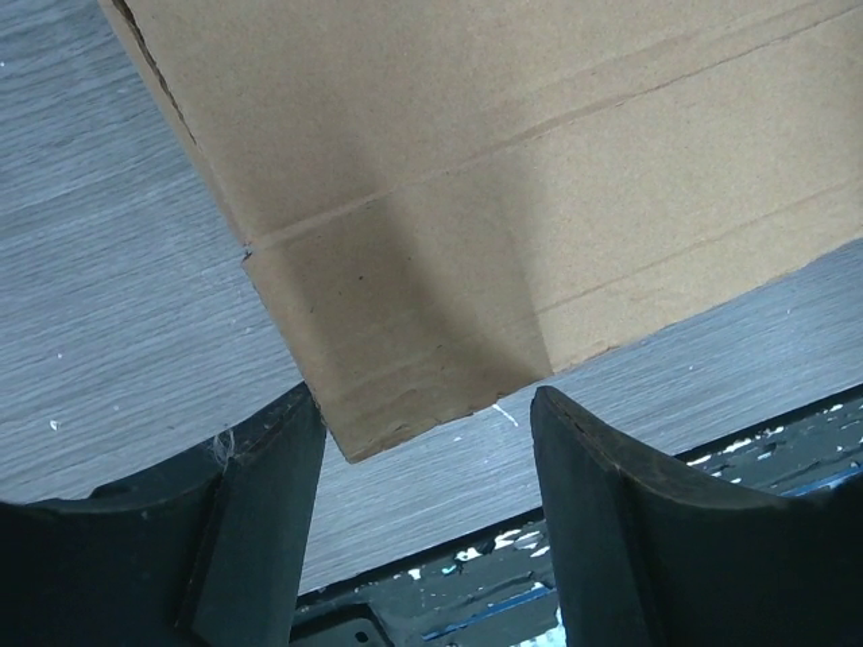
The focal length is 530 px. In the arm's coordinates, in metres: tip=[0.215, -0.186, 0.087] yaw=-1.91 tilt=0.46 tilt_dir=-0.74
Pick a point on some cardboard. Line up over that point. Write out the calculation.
Cardboard: pixel (475, 194)
Spot straight below the gripper: (424, 386)
Gap right in the picture ~ 0.008 m
Gap up in the picture ~ 0.057 m
Picture right, in the arm's axes = (cos(yaw), sin(yaw)) = (cos(-1.91), sin(-1.91)) = (-0.333, -0.943)
Picture up, in the arm's axes = (-sin(yaw), cos(yaw)) = (0.943, -0.333)
Move = gap right * picture right + gap up * picture up = 0.008 * (-0.333, -0.943) + 0.057 * (0.943, -0.333) = (0.051, -0.027) m
New position = tip + move = (0.215, -0.186) + (0.051, -0.027) = (0.266, -0.213) m
Distance to move = sqrt(0.051**2 + (-0.027)**2) = 0.058 m
Lined up before moving (within 0.02 m)? 0.058 >= 0.02, so no
